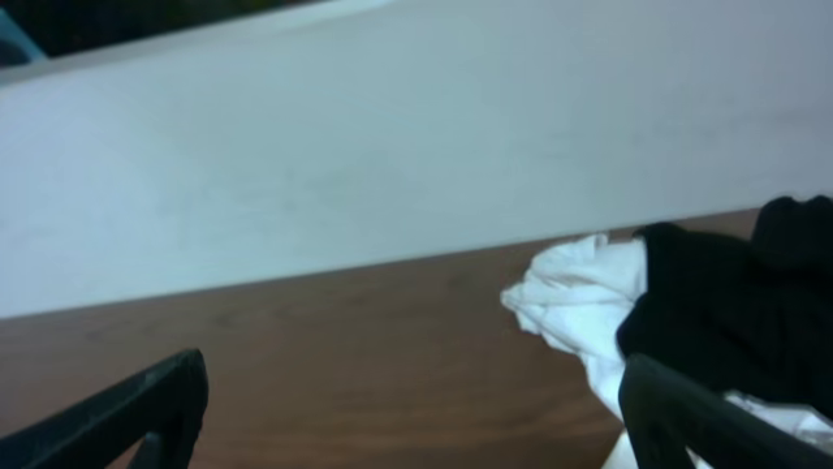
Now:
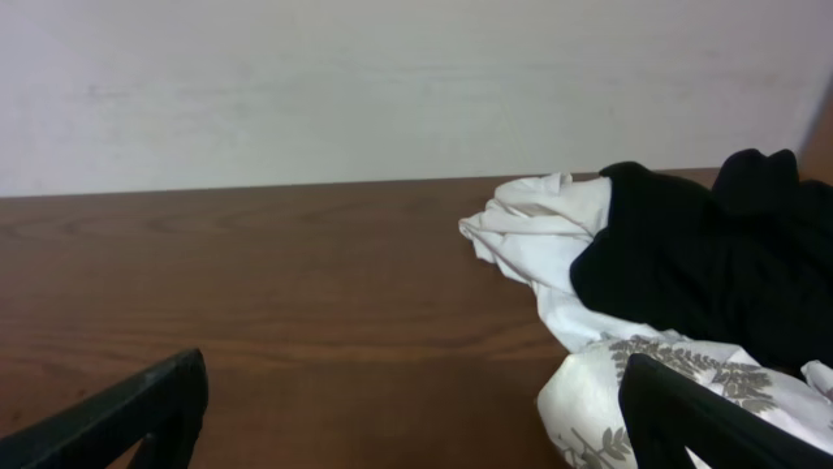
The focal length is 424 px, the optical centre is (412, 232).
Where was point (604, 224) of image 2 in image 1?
[644, 288]
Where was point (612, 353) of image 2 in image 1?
hidden
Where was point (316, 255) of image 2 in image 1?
[368, 340]
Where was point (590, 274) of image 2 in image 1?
[636, 339]
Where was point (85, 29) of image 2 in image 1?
[158, 156]
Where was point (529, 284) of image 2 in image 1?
[576, 354]
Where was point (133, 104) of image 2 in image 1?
[197, 213]
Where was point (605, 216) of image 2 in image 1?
[644, 280]
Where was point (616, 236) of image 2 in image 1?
[657, 299]
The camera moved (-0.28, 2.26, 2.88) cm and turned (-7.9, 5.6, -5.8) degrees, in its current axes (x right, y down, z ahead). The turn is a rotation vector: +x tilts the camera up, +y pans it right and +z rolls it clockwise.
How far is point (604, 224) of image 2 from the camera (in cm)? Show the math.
In image 1: (644, 288)
Lens distortion: small
Corrected for the turn = (644, 288) rotated by (7.9, -5.6, 5.8) degrees = (587, 248)
Disparity in y = 248 − 224 = 24 px
Pixels from centre = 248 − 232 = 16 px
Depth = (focal length × move down − pixels from centre × move ahead) / disparity = (424 × 2.26 − 16 × 2.88) / 24 = (958.24 − 46.08) / 24 = 912.16 / 24 = 38.0 cm
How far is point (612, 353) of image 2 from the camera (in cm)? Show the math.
In image 1: hidden, so can't triangulate
Depth by eye ≈ 25.3 cm
